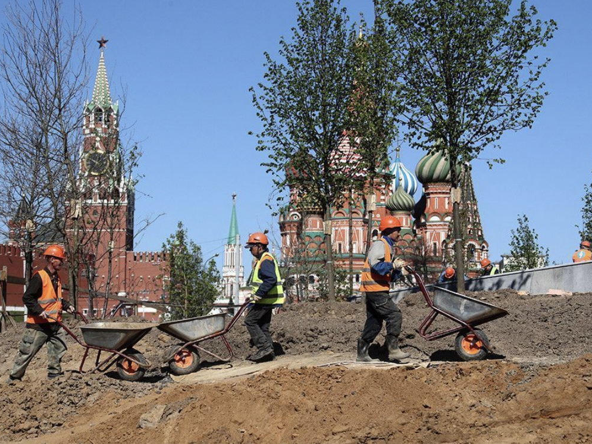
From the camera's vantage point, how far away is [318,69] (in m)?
19.1

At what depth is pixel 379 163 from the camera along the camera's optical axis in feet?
67.1

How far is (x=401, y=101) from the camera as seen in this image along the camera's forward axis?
16655 millimetres

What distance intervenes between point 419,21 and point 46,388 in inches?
400

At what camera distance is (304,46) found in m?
19.0

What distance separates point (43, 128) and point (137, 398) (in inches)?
388

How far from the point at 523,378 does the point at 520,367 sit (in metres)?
0.28

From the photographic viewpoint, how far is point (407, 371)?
9227mm

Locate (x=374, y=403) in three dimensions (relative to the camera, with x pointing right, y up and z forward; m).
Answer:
(0.76, -1.75, 8.44)

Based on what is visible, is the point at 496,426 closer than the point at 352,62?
Yes

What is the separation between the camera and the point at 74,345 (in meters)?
13.8

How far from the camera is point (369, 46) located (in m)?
19.4

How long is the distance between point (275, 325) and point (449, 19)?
7.05m

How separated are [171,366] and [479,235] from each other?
51.6 metres

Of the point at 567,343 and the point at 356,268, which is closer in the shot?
the point at 567,343

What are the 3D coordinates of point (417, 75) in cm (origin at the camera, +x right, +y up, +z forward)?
(233, 280, 1675)

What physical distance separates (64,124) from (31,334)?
28.5 feet

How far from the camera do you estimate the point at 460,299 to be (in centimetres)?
971

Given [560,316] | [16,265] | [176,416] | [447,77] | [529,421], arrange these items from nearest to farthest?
[529,421] → [176,416] → [560,316] → [447,77] → [16,265]

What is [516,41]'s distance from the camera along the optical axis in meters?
16.1

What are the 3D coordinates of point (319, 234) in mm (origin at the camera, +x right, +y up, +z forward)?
(1544, -812, 58137)

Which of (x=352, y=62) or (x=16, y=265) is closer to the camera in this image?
(x=352, y=62)

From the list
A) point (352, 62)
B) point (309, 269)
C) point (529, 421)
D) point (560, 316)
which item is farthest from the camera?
point (309, 269)
